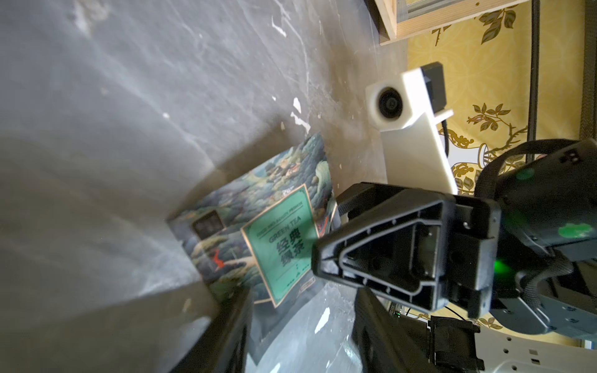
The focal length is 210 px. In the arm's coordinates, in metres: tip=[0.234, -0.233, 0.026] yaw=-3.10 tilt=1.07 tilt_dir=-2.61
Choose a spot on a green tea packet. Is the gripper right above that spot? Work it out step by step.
Green tea packet: at (278, 246)
Where the gripper would land: (264, 285)
Error right in the image ~ 0.008 m
Error up in the image ~ 0.017 m
Image right, in the arm's axes = (cos(yaw), sin(yaw)) = (cos(-3.10), sin(-3.10)) = (-0.999, -0.042)
Image up, in the arm's axes = (-sin(yaw), cos(yaw)) = (0.042, -0.999)
Move = error right * image right + error up * image up = 0.008 * (-0.999, -0.042) + 0.017 * (0.042, -0.999) = (-0.007, -0.017) m
New position = tip + move = (0.234, -0.233) + (-0.007, -0.017) = (0.227, -0.250) m
Length of the move = sqrt((-0.007)**2 + (-0.017)**2) = 0.018 m
Lined up (within 0.02 m)? 0.018 < 0.02, so yes
